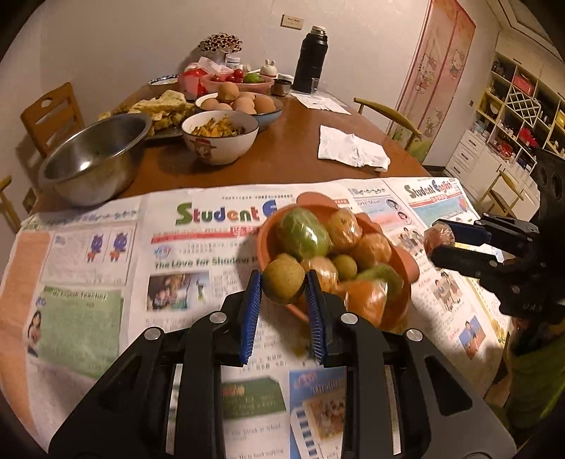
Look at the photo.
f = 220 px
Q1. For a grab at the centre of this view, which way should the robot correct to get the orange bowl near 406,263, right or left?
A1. right

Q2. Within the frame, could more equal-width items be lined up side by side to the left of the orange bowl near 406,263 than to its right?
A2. yes

